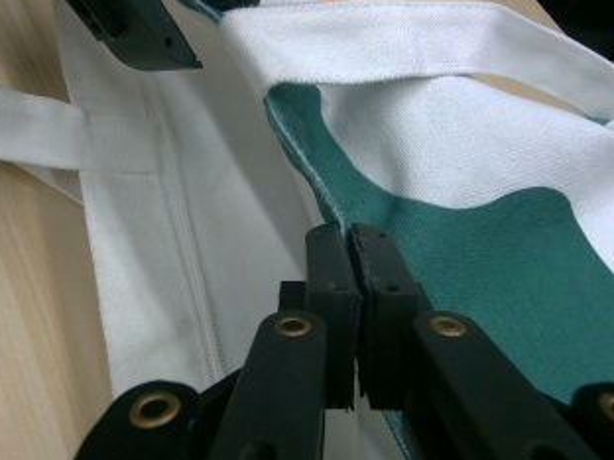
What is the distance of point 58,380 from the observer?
0.443 feet

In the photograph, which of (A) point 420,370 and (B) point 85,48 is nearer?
(A) point 420,370

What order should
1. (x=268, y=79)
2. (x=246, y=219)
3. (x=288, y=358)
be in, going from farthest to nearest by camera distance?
(x=246, y=219), (x=268, y=79), (x=288, y=358)

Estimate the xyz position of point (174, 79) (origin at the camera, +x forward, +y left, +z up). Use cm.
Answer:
(17.7, 5.5, 6.2)

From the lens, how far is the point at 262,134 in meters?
0.182

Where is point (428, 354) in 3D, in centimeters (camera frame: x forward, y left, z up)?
(6.5, -1.8, -1.9)

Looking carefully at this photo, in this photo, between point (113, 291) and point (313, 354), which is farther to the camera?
point (113, 291)

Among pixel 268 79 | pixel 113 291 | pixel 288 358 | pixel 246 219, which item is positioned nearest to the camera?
pixel 288 358

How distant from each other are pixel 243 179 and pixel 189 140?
0.026 m

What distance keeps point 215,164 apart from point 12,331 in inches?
3.53

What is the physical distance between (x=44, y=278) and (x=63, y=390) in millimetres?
39

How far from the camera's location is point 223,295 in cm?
14.5

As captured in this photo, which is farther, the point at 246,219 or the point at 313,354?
the point at 246,219

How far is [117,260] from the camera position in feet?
0.459

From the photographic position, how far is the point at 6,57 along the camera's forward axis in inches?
7.10

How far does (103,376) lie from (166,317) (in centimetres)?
3.0

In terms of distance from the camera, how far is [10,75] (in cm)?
17.7

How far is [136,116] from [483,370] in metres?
0.154

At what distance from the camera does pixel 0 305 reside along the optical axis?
138 mm

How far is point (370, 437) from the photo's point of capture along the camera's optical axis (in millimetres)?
147

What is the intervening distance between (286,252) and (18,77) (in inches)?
5.30

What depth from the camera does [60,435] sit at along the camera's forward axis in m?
0.129

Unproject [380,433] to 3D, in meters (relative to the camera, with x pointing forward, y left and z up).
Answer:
(0.149, -0.026, -0.071)
